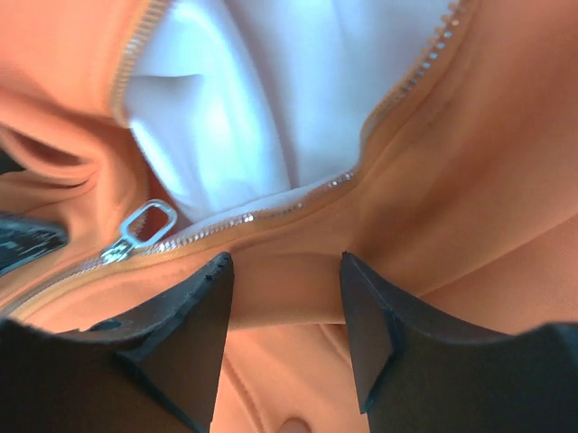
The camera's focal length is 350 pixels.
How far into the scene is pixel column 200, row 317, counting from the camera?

approximately 9.2 centimetres

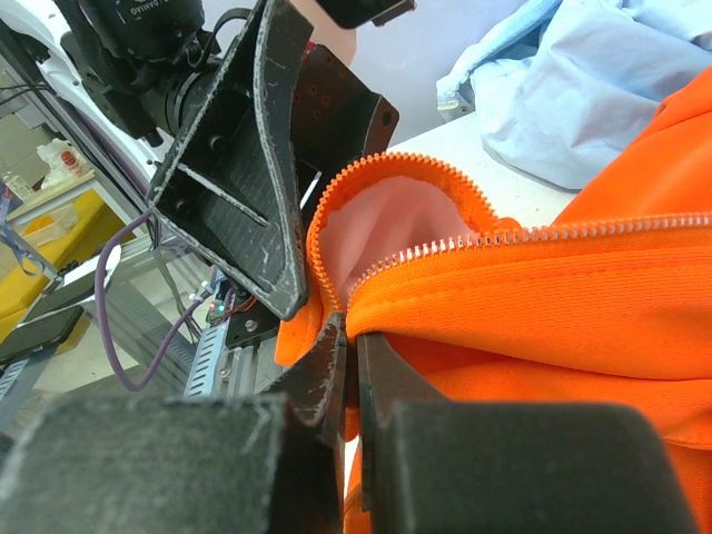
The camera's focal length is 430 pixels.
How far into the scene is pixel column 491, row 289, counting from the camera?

approximately 11.4 centimetres

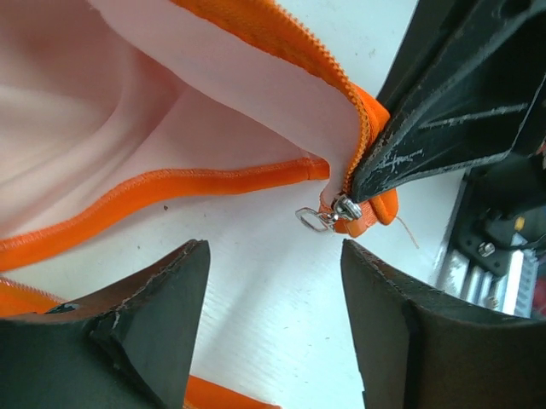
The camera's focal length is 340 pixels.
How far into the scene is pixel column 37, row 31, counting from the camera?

approximately 26.4 centimetres

